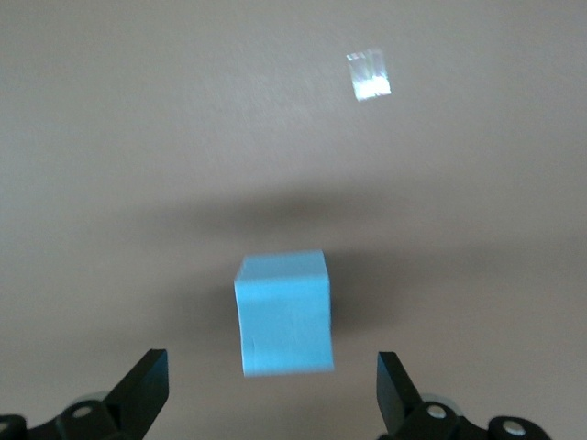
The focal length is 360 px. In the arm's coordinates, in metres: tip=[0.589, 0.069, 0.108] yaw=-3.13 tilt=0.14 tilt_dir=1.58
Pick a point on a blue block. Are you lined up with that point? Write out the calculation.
Blue block: at (282, 289)
Where the gripper would land: (278, 316)
Gap right in the image: about 0.003 m
Gap up in the image: about 0.016 m
Image right, in the arm's axes = (cos(yaw), sin(yaw)) = (cos(-3.13), sin(-3.13)) = (-1.000, -0.012)
Image up, in the arm's axes = (-sin(yaw), cos(yaw)) = (0.012, -1.000)
Move = gap right * image right + gap up * image up = 0.003 * (-1.000, -0.012) + 0.016 * (0.012, -1.000) = (-0.003, -0.016) m
Target = tip + move = (0.589, 0.069) + (-0.003, -0.016) = (0.586, 0.053) m
Distance to move = sqrt((-0.003)^2 + (-0.016)^2) = 0.016 m
Lined up (within 0.02 m)? 0.016 < 0.02, so yes
